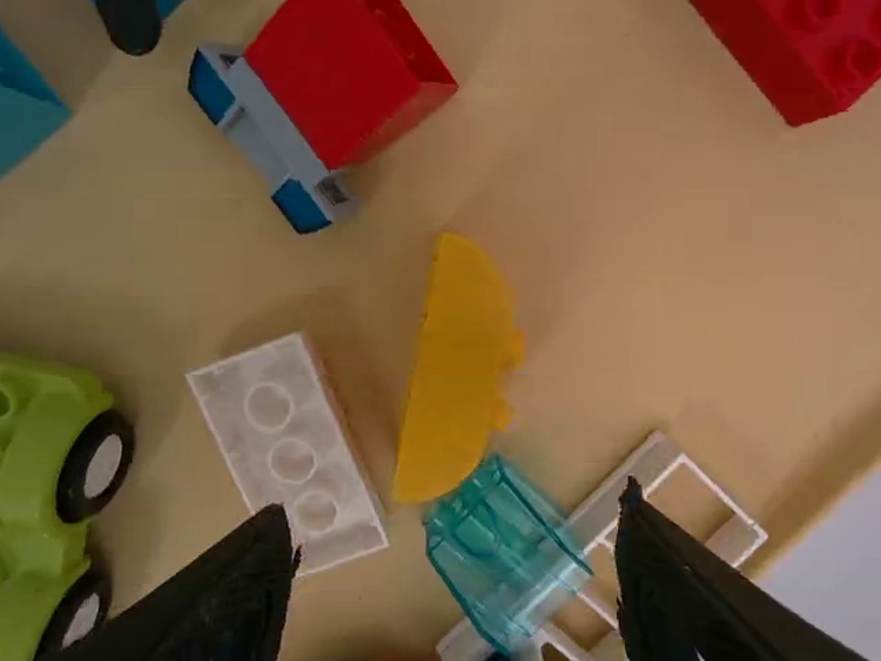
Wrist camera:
To grab the white block @ (264, 398), should the operator jog the gripper to the right or left, as seen in the camera image?
[a] left
[b] right
=> [a]
After spinning the image a full circle, would the white block @ (264, 398) lie right or left of centre?
[a] left
[b] right
=> [a]
To slide the green car to the nearest side edge of the photo, which way should it move, right or left?
[a] right
[b] left
=> [b]
If the yellow curved block @ (470, 340) were turned to face the green car, would it be facing to the left or right in the photo?
[a] left
[b] right
=> [a]
